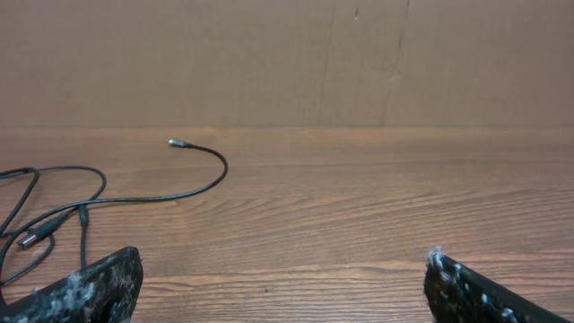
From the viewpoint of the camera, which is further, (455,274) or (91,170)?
(91,170)

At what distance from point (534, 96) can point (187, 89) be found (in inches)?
30.02

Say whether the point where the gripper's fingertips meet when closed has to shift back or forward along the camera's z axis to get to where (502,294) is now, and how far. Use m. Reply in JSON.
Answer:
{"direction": "back", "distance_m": 0.031}

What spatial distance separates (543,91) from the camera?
65.4 centimetres

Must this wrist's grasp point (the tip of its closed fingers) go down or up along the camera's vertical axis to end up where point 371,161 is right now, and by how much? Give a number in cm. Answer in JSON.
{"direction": "up", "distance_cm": 3.4}

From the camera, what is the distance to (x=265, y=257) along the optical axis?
0.316 m

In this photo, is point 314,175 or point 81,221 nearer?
point 81,221

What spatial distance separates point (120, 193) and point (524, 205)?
1.890 ft

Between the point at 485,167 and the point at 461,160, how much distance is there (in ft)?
0.130

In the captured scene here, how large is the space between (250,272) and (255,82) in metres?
0.390

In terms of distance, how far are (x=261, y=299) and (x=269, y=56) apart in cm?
43.8

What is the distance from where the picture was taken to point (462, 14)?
0.560 meters

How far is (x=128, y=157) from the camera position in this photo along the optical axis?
19.11 inches

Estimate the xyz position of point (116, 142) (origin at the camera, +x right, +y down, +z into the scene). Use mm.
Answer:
(-315, -37, 532)

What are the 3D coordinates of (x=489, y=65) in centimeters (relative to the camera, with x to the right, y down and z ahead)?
(42.8, -20.7, 61.2)

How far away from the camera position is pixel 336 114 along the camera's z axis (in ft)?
2.056

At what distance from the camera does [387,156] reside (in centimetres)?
53.2

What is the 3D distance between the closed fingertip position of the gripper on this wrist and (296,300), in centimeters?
20.3

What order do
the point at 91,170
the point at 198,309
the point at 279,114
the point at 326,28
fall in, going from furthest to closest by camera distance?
1. the point at 279,114
2. the point at 326,28
3. the point at 91,170
4. the point at 198,309

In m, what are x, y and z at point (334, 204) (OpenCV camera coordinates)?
(0.064, 0.057, 0.402)

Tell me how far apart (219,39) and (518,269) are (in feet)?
1.830

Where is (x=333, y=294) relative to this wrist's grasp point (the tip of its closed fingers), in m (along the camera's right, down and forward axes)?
(0.045, 0.094, 0.185)

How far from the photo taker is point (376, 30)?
557 millimetres

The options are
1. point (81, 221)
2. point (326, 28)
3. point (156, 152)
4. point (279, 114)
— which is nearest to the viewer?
point (81, 221)

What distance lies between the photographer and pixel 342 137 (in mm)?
593

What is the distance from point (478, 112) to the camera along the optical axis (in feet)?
2.168

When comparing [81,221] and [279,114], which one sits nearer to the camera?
[81,221]
